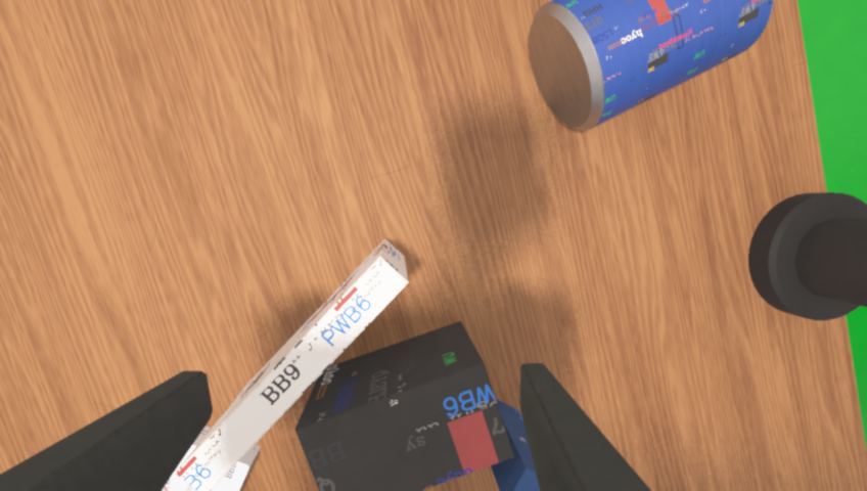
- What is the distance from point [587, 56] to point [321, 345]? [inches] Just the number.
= 7.5
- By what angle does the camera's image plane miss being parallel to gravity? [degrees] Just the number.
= 82
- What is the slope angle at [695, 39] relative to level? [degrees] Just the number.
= 30
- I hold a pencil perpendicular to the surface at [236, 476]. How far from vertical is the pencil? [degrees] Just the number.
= 0
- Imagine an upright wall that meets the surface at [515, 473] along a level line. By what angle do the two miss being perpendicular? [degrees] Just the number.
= 90
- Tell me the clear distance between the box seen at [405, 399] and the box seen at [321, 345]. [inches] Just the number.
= 0.5
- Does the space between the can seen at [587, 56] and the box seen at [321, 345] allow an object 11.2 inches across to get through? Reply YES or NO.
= NO
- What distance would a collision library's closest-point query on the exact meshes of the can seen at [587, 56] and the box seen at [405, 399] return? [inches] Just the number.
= 5.6
